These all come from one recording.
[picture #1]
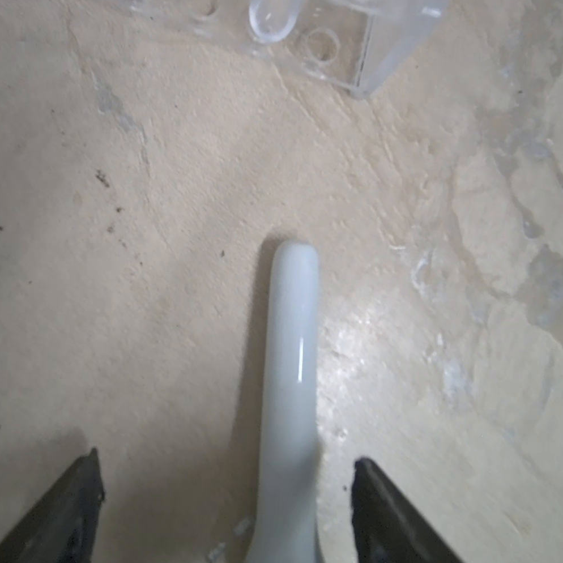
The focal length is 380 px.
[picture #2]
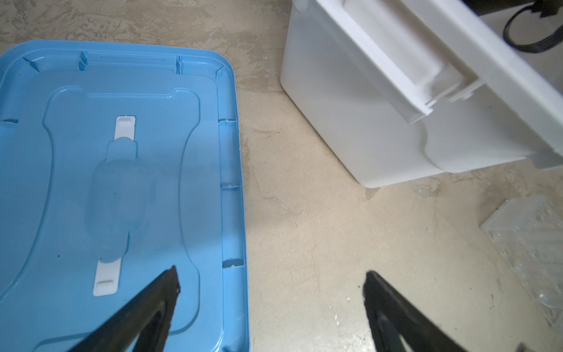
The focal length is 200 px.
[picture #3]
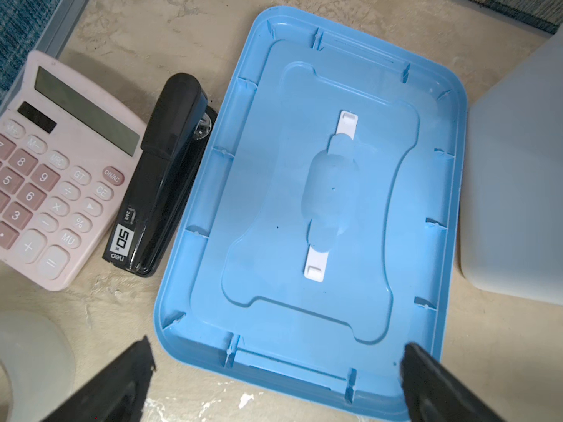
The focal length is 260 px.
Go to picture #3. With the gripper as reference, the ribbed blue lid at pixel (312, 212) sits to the right.
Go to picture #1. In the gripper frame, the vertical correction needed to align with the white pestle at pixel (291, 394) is 1.4 centimetres up.
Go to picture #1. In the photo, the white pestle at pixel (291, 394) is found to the right of the gripper.
